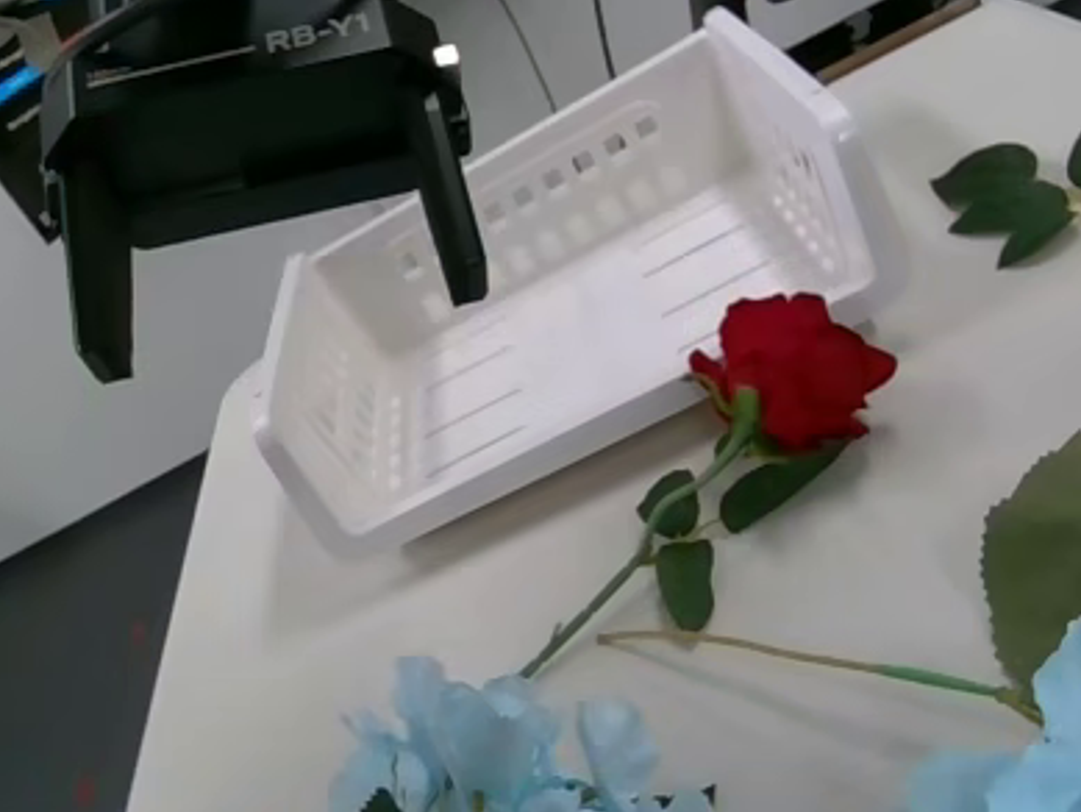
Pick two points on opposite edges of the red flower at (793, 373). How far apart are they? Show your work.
Actual size ≈ 8.7 cm
Opposite edges: (726, 318), (866, 432)
Size in pixels = sqrt((866 - 726)^2 + (432 - 318)^2) = 181 px
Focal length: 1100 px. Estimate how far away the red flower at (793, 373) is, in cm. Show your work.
Distance = focal length * actual size / size in pixels = 1100 * 8.7 / 181 = 52.9 cm
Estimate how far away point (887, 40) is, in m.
0.841
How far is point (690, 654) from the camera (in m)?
0.489
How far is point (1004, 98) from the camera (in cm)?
69.7
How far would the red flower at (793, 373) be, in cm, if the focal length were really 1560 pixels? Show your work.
Distance = focal length * actual size / size in pixels = 1560 * 8.7 / 181 = 75.0 cm
